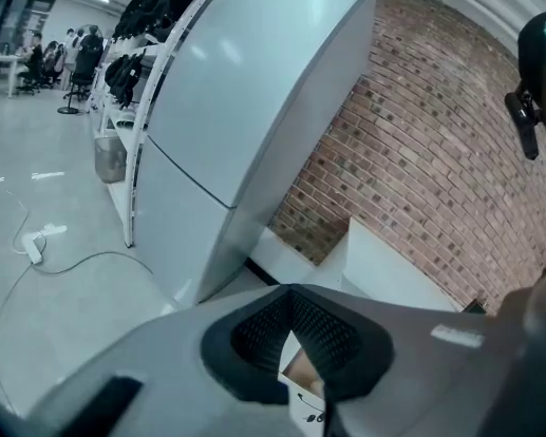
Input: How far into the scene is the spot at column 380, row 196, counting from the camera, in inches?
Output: about 29.9 in
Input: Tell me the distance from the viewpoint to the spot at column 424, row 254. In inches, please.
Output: about 27.6 in
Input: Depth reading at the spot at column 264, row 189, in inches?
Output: about 22.2 in
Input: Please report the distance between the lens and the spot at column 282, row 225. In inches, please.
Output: about 42.1 in
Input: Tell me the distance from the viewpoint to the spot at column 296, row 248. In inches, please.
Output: about 41.8 in
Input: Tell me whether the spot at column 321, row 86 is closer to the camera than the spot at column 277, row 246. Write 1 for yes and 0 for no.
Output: 1
